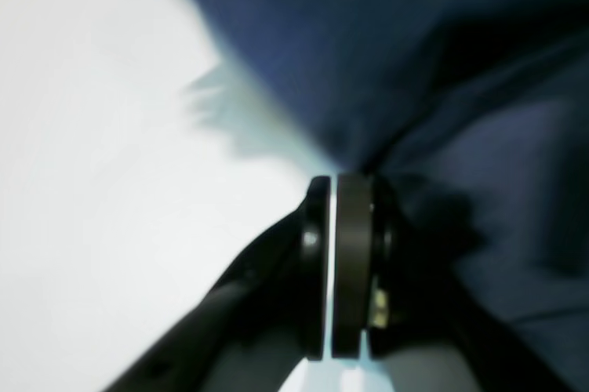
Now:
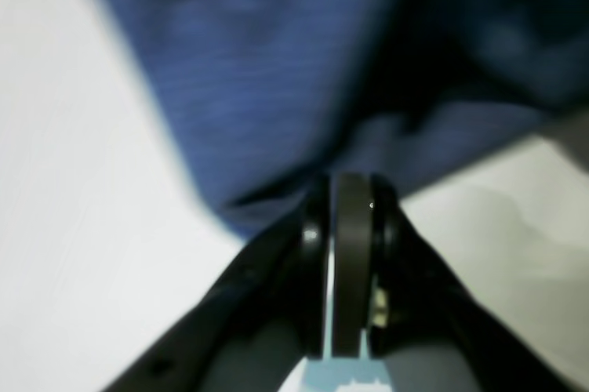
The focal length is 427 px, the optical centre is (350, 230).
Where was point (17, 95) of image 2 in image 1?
[162, 110]
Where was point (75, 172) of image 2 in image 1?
[221, 193]
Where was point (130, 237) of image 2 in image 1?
hidden
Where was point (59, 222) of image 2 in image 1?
[204, 241]
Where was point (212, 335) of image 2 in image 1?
on the gripper
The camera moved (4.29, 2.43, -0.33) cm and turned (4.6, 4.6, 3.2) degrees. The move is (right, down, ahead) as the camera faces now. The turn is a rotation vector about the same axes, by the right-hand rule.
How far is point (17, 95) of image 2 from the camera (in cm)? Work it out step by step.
In image 1: (162, 110)
Lens distortion: small
Corrected for the turn = (162, 110) rotated by (-4.6, -4.6, -3.2) degrees = (118, 154)
Shift in x = 118 - 17 = 101 px
Pixels from centre = 118 - 350 = -232 px
Depth = (focal length * move right - pixels from centre * move ahead) / shift = (427 * 4.29 - (-232) * (-0.33)) / 101 = (1831.83 - 76.56) / 101 = 1755.27 / 101 = 17.4 cm
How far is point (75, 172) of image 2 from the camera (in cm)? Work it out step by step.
In image 1: (221, 193)
Lens distortion: small
Corrected for the turn = (221, 193) rotated by (-4.6, -4.6, -3.2) degrees = (182, 235)
Shift in x = 182 - 75 = 107 px
Pixels from centre = 182 - 350 = -168 px
Depth = (focal length * move right - pixels from centre * move ahead) / shift = (427 * 4.29 - (-168) * (-0.33)) / 107 = (1831.83 - 55.44) / 107 = 1776.39 / 107 = 16.6 cm
